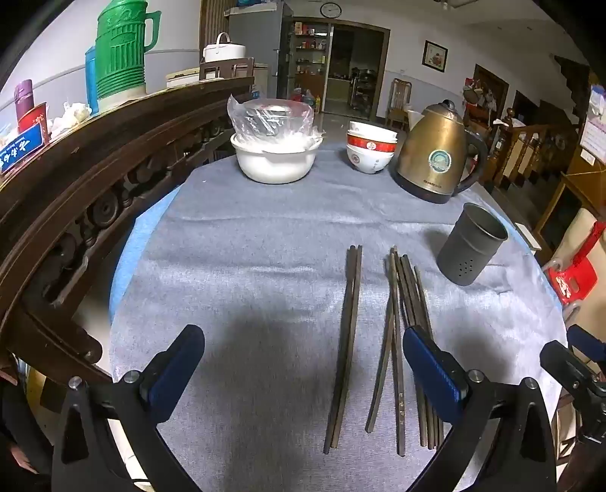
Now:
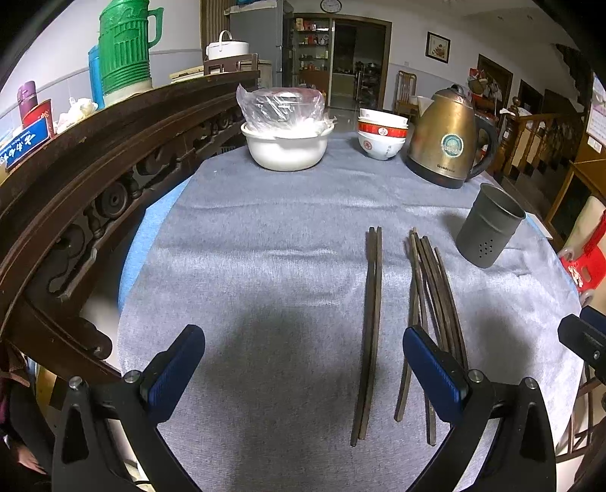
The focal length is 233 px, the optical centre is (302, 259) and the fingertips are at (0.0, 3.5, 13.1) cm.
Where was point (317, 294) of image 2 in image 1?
[296, 311]
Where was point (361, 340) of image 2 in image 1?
[336, 356]
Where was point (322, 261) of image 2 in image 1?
[302, 279]
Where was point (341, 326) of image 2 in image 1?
[318, 343]
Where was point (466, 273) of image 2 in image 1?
[444, 291]
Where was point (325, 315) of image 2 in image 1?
[303, 332]
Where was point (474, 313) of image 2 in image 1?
[450, 331]
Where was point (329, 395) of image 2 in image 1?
[305, 406]
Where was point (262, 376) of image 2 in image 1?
[245, 385]
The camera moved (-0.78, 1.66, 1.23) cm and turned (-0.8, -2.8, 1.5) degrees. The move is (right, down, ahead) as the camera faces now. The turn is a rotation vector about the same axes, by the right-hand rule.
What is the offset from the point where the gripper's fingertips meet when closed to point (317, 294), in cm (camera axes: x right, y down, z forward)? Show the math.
Match in image 1: (296, 311)
Lens distortion: small
Corrected for the turn = (296, 311) rotated by (0.8, 2.8, -1.5) degrees = (309, 308)
Parallax in y = 308 - 294 = 14 px
Pixels from centre = 308 - 259 = 49 px
Depth = (focal length * move down - pixels from centre * move ahead) / parallax = (233 * 1.66 - 49 * 1.23) / 14 = (386.78 - 60.27) / 14 = 326.51 / 14 = 23.3 cm
Right of the camera = (x - centre x) * depth / focal length = (317 - 302) * 23.3 / 233 = 1.5 cm
Down from the camera = (y - centre y) * depth / focal length = (294 - 259) * 23.3 / 233 = 3.5 cm
From the fingertips = (right, down, depth) - fingertips = (1.5, 3.5, 23.3) - (0.0, 3.5, 13.1) = (1.5, 0.0, 10.2) cm
Between the fingers? no
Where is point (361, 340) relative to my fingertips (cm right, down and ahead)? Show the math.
Match in image 1: (336, 356)
Lens distortion: too large to triangulate
Depth by eye ≈ 20.3 cm
Right of the camera ≈ 5.5 cm
Down from the camera ≈ 7.6 cm
From the fingertips = (right, down, depth) - fingertips = (5.5, 7.6, 20.3) - (0.0, 3.5, 13.1) = (5.5, 4.1, 7.2) cm
Between the fingers? no
